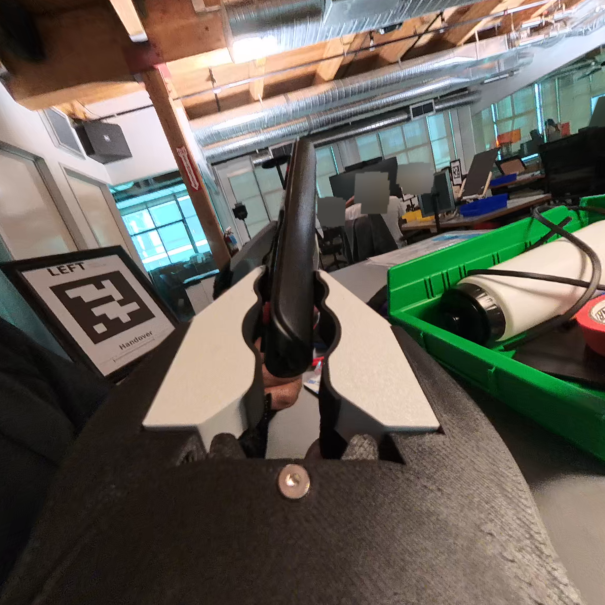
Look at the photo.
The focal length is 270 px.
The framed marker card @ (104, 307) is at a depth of 59.4 cm.
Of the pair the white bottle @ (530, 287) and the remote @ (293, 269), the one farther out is the white bottle.
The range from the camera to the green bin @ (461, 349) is 21.9 cm.
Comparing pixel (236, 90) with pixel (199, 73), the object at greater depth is pixel (236, 90).
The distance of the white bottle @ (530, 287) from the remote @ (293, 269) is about 26.3 cm.
